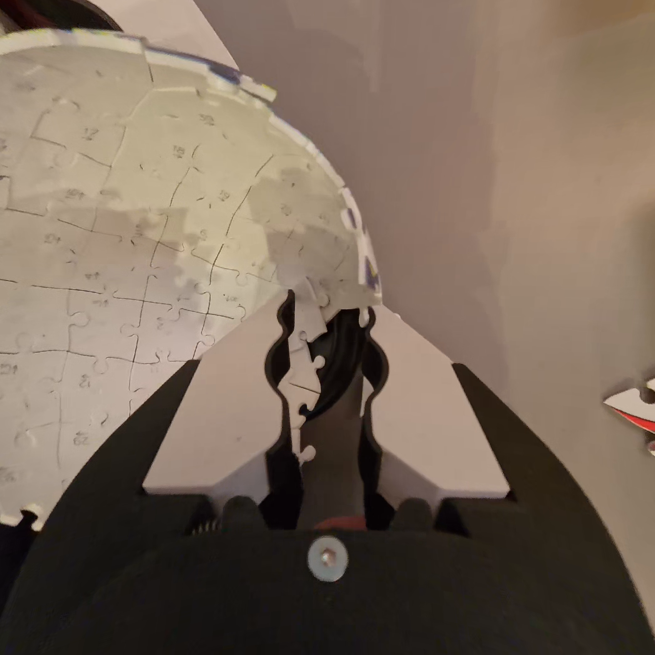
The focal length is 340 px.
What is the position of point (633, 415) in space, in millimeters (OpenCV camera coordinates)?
(110, 32, 121)

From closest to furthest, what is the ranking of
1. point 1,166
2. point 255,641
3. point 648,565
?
point 255,641, point 1,166, point 648,565

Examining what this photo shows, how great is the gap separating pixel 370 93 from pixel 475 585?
0.601 feet

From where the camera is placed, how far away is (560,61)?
135mm

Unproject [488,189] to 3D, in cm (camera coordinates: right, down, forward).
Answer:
(6.8, -5.8, 14.2)

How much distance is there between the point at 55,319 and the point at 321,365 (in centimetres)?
10.0

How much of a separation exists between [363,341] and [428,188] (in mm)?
74

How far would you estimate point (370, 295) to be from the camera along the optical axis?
4.36 inches

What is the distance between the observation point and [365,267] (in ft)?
0.331

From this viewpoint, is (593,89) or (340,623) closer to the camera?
(340,623)

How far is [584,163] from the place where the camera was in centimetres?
13.2

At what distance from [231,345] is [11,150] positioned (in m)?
0.077

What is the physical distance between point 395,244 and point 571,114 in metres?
0.083

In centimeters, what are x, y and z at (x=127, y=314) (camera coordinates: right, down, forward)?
(-8.3, -0.5, 13.9)

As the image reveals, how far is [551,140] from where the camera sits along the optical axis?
13.5 cm

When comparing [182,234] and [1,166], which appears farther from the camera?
[182,234]

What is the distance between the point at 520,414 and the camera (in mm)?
135

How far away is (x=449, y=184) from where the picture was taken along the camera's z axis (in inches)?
5.76

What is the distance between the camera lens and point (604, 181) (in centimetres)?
13.0

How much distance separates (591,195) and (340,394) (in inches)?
5.00

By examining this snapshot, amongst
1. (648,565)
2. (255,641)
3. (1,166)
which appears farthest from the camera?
(648,565)

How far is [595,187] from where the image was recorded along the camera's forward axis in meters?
0.130

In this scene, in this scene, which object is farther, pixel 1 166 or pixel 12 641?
pixel 1 166
